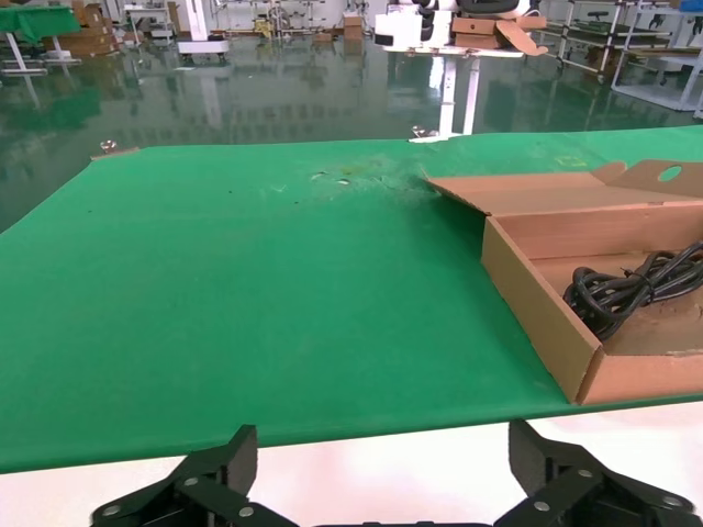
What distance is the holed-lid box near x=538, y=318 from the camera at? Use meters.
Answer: 0.307
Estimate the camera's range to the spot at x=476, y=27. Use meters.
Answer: 1.605
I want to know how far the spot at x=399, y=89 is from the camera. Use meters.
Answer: 3.284
